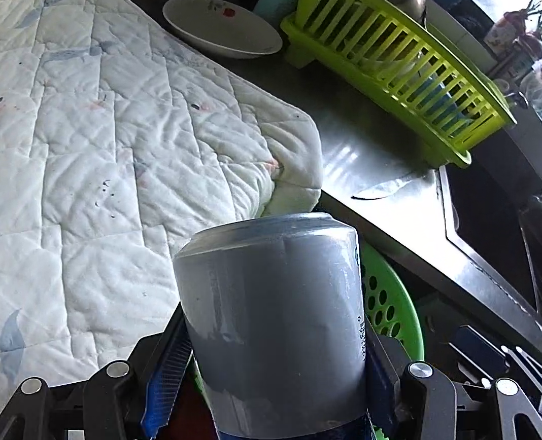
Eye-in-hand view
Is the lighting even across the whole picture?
No, the left side is bright while the right side is much darker.
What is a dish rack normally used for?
Holding washed dishes while they dry
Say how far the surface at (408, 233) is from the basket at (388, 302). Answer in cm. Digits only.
9.1
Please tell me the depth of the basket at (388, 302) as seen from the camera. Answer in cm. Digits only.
36.8
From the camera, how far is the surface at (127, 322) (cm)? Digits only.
17.6
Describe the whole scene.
A gripper holds a smooth grey cylindrical object in the foreground. Behind it are a white quilted cloth on the left and a metal counter with a white plate and a bright green dish rack. Part of a green item with holes shows behind the held object.
